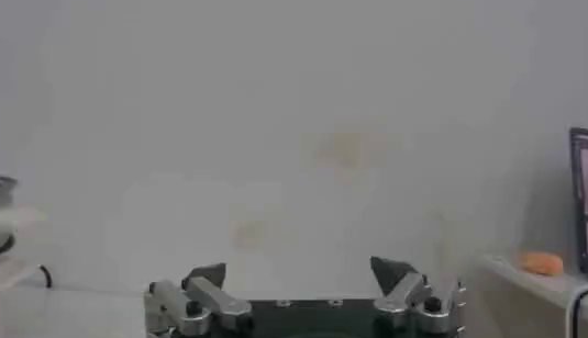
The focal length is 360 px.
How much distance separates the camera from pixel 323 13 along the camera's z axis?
0.657 m

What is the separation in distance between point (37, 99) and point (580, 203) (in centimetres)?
98.0

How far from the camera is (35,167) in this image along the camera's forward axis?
64.2 centimetres

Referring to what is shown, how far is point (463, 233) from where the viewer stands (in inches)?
27.15

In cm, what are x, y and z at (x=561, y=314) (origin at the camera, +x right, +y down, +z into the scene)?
(50.4, 27.5, 67.3)

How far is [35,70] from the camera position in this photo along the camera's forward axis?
0.635m

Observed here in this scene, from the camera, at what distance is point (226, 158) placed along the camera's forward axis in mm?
659

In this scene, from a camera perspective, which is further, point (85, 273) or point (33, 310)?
point (85, 273)

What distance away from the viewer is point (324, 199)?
671 millimetres

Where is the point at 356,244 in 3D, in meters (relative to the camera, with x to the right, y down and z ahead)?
(0.118, 0.143, 0.678)

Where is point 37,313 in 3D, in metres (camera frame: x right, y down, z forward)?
(-0.404, 0.227, 0.538)

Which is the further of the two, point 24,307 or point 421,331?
point 24,307

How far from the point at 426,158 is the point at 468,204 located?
122mm

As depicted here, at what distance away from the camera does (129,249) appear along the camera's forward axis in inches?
25.79

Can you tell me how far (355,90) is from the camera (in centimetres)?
66.6

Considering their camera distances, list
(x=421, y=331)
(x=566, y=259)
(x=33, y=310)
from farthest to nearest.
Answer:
(x=566, y=259) → (x=33, y=310) → (x=421, y=331)

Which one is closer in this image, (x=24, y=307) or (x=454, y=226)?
(x=24, y=307)

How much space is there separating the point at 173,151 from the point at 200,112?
8.8cm

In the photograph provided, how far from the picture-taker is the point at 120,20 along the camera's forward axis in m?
0.640

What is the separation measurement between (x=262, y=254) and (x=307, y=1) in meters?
0.469

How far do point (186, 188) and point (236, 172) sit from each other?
0.098m

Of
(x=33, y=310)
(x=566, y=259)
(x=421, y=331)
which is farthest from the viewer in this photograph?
(x=566, y=259)

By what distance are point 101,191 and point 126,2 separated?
344 millimetres
